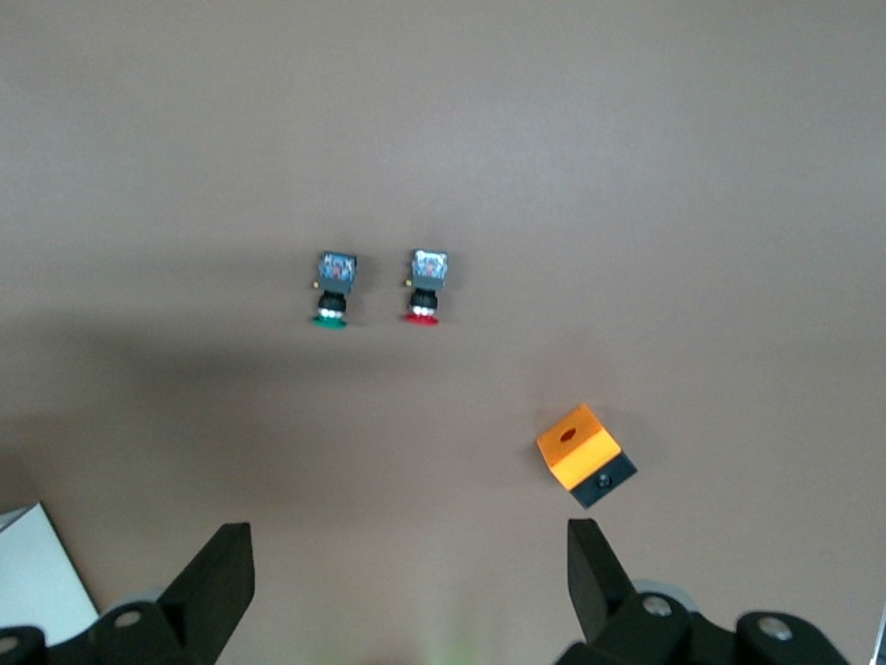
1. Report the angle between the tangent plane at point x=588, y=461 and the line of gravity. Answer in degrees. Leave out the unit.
85
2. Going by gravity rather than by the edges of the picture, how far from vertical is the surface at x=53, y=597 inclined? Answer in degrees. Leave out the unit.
2
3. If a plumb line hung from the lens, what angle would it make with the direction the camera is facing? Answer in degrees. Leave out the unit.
14
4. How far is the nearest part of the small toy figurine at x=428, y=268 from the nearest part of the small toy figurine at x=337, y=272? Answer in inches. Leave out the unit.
2
